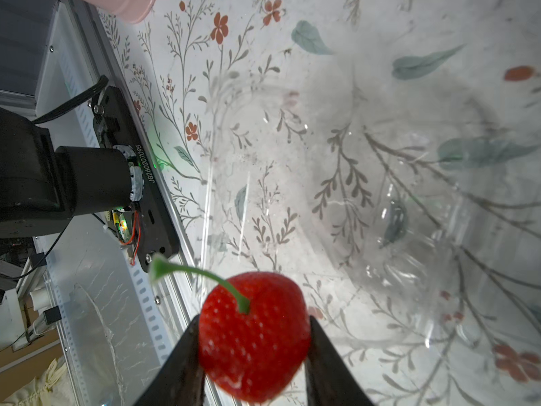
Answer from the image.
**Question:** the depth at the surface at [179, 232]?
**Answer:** 223 mm

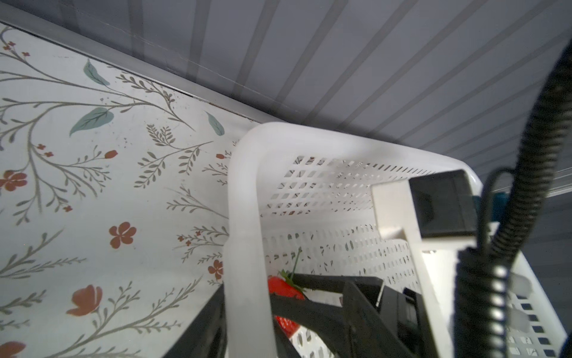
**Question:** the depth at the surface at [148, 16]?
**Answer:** 197 mm

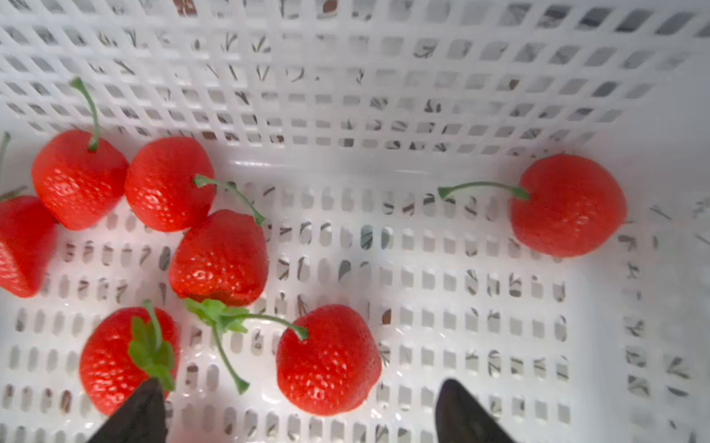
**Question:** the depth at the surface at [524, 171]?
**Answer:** 181 mm

